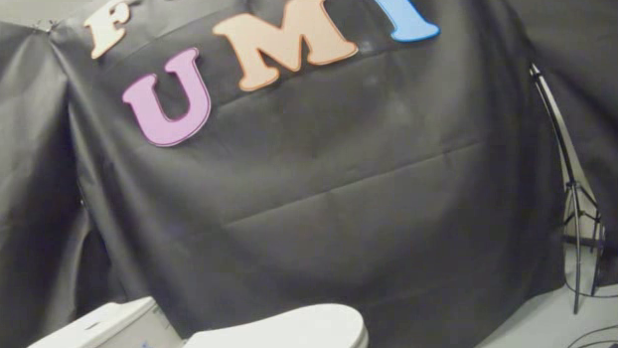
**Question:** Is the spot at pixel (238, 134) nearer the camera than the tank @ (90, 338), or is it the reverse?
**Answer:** It's the tank @ (90, 338).

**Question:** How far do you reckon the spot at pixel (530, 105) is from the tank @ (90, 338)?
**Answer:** Best guess: 1271 mm.

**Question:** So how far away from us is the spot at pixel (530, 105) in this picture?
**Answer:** About 790 mm.

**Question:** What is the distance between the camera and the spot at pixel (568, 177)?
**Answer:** The camera is 812 mm from the spot at pixel (568, 177).

